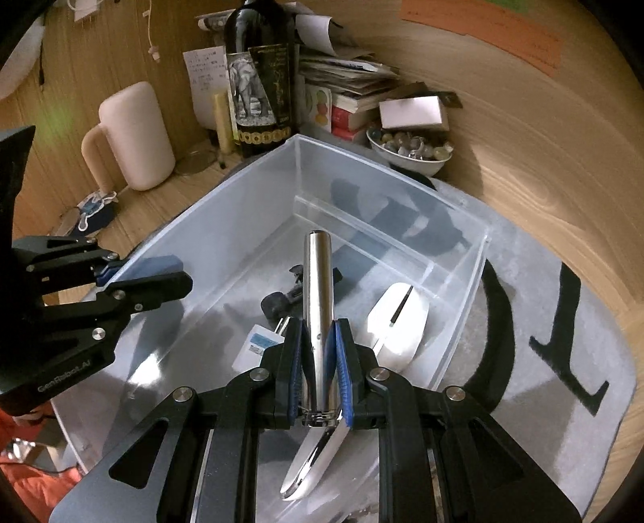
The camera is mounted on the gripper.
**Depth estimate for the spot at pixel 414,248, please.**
188mm

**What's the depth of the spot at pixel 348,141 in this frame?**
265mm

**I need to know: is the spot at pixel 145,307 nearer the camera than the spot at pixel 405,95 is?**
yes

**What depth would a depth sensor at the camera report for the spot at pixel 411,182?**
149mm

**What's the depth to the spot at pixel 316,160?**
185mm

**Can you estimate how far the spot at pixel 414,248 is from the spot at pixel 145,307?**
193mm

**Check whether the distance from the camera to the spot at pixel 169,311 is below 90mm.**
no

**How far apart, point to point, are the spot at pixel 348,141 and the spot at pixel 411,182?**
151mm

